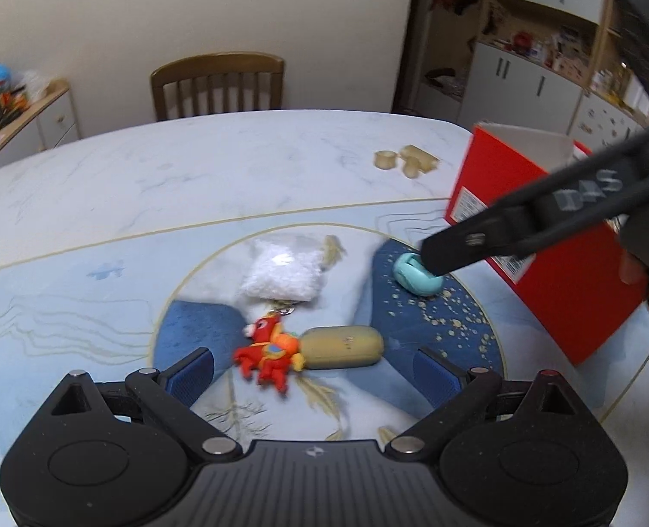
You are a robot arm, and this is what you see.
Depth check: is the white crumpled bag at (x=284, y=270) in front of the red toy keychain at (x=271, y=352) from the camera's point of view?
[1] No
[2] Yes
[1] No
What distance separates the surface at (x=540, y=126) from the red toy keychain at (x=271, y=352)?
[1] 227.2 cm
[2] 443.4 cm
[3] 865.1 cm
[1] 227.2 cm
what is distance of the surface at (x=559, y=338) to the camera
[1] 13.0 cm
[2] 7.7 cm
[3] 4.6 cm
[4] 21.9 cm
[4] 21.9 cm
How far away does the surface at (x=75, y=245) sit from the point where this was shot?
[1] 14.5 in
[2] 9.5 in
[2] 9.5 in
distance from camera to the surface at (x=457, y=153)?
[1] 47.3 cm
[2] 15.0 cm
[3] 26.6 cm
[1] 47.3 cm
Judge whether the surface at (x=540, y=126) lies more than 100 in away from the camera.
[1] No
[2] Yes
[1] No
